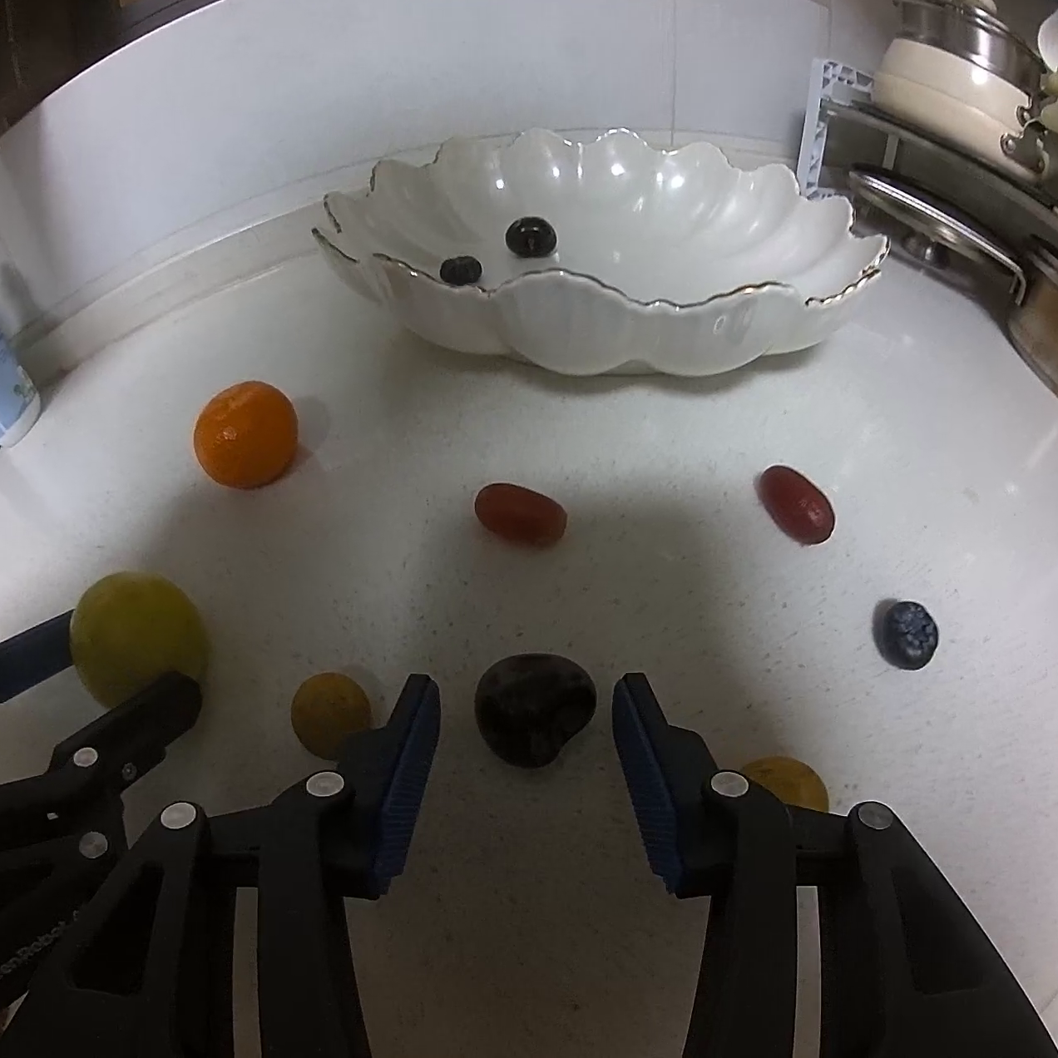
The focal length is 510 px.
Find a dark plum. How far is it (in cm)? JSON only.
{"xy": [533, 708], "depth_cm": 11.5}
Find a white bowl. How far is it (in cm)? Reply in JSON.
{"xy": [684, 326], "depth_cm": 14.4}
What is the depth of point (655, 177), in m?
0.280
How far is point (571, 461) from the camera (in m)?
0.185
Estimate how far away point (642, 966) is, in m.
0.093
